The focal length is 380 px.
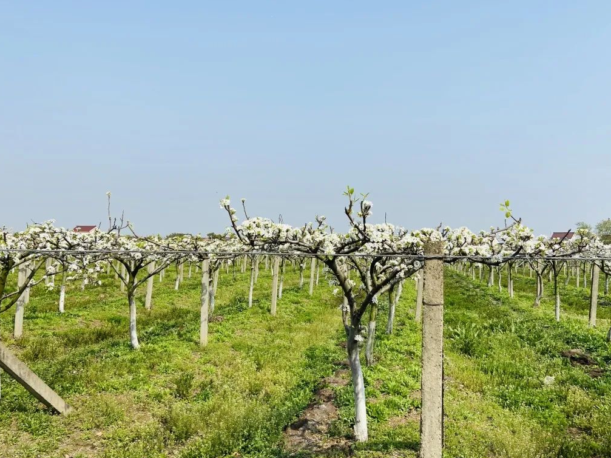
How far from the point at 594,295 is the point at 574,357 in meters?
6.80

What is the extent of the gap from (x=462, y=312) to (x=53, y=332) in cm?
2075

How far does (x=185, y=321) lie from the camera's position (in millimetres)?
19558

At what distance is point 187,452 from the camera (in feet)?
25.1

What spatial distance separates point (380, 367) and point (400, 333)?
16.1ft

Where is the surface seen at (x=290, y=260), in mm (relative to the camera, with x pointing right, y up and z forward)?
(-1709, -3783, 45516)

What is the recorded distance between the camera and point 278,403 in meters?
9.92

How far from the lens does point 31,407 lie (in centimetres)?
957

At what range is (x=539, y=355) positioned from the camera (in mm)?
14141

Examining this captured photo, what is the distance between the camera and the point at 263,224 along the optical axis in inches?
324

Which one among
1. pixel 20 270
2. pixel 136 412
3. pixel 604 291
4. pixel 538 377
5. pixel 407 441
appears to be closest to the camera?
pixel 407 441

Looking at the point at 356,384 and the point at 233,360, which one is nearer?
the point at 356,384

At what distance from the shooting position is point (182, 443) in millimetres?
8305

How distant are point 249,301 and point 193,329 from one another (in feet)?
21.9

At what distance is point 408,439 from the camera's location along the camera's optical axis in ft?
26.0

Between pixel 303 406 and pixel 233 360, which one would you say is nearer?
pixel 303 406

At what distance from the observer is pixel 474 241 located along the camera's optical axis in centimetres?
817

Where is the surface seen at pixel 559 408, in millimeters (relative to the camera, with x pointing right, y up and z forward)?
(6496, -4608, 9661)

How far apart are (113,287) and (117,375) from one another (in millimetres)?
20254

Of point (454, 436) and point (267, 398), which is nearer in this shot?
point (454, 436)

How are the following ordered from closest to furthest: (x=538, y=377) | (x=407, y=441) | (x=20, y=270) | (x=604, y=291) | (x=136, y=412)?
(x=407, y=441) → (x=136, y=412) → (x=538, y=377) → (x=20, y=270) → (x=604, y=291)

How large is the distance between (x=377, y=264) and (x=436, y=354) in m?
4.43

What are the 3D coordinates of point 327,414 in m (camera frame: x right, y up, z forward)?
(0.54, -4.55, 9.33)
